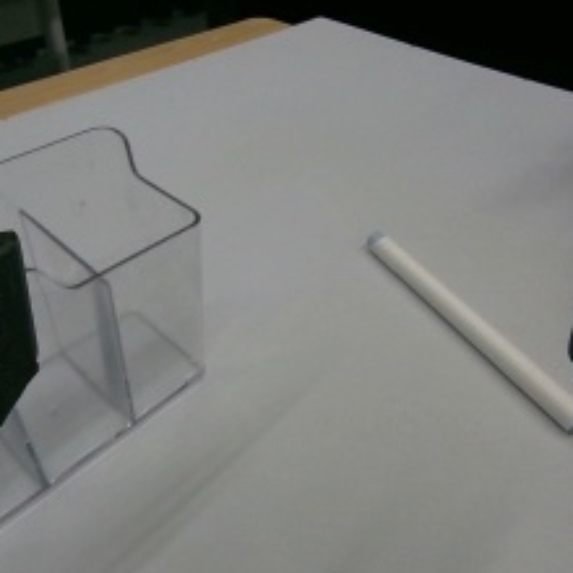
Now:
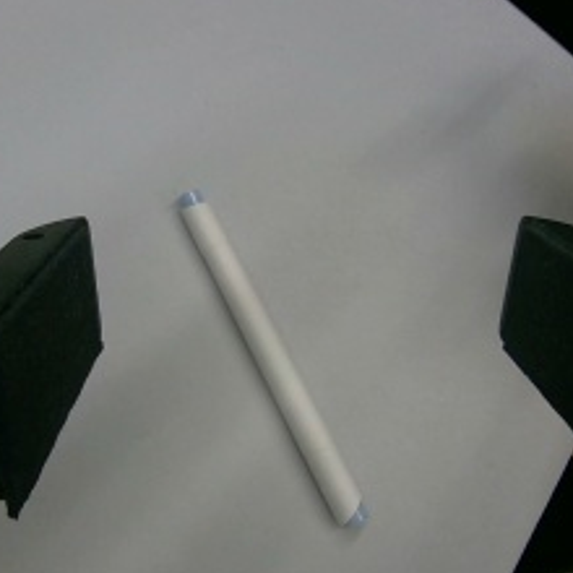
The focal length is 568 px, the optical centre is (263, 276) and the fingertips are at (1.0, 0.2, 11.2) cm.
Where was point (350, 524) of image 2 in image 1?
out of view
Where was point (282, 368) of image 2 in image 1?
[485, 331]
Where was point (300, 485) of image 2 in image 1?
[523, 408]
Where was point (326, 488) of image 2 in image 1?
[546, 403]
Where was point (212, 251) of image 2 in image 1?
[402, 264]
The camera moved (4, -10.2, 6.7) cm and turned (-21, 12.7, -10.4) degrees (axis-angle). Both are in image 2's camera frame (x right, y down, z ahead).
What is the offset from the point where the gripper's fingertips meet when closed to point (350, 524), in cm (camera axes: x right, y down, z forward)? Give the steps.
In image 1: out of view, so can't triangulate
Estimated depth ~ 21.0 cm
Right of the camera = (x - centre x) * depth / focal length = (350 - 263) * 21.0 / 568 = 3.2 cm
Down from the camera = (y - centre y) * depth / focal length = (524 - 276) * 21.0 / 568 = 9.2 cm
Offset = (right, down, depth) - fingertips = (3.2, 9.2, 21.0) - (1.0, 0.2, 11.2) = (2.2, 9.0, 9.8) cm
If I closed now, would that point be between the fingertips? no
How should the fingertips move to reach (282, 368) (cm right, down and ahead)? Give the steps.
In image 1: (485, 331)
Lens distortion: small
Without the rotation = (485, 331) rotated by (21, -12.7, 10.4) degrees = (358, 149)
Parallax in y = 149 - 368 = -219 px
Pixels from centre = 149 - 276 = -127 px
Depth = (focal length * move down - pixels from centre * move ahead) / parallax = (568 * (-10.2) - (-127) * 6.7) / (-219) = (-5793.6 - (-850.9)) / (-219) = -4942.7 / (-219) = 22.6 cm
Right of the camera = (x - centre x) * depth / focal length = (282 - 263) * 22.6 / 568 = 0.8 cm
Down from the camera = (y - centre y) * depth / focal length = (368 - 276) * 22.6 / 568 = 3.7 cm
Offset = (right, down, depth) - fingertips = (0.8, 3.7, 22.6) - (1.0, 0.2, 11.2) = (-0.2, 3.5, 11.4) cm
If I closed now, would that point be between the fingertips? no
